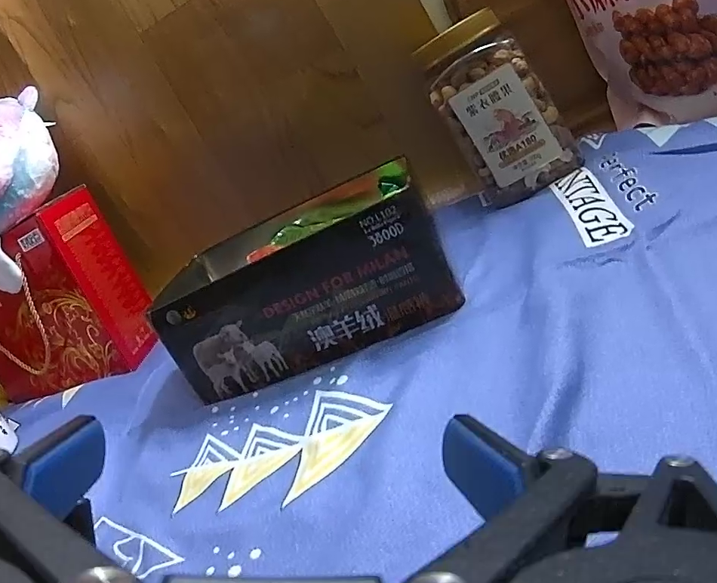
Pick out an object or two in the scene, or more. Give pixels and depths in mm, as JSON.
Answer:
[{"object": "nut jar", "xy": [502, 113], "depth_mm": 421}]

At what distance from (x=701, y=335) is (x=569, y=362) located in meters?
0.063

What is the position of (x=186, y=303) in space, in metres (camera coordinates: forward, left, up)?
(0.351, 0.110, -0.008)

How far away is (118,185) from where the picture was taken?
57.7 cm

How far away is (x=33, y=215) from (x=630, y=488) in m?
0.532

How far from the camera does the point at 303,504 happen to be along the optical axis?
0.250 meters

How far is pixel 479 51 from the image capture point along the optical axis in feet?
1.341

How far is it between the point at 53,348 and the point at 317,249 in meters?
0.372

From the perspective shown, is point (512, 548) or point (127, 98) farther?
point (127, 98)

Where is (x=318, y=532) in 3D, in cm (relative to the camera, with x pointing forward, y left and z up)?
(23.0, 1.5, -10.5)

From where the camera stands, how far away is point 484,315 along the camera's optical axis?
317mm

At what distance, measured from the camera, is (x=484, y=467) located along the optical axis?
0.108 m

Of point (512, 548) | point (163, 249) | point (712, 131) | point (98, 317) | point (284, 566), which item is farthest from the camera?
point (163, 249)

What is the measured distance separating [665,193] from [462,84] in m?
0.187

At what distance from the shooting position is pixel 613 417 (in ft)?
0.668

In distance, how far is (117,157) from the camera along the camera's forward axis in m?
0.562

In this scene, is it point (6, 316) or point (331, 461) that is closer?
point (331, 461)

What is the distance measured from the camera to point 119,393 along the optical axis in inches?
18.21
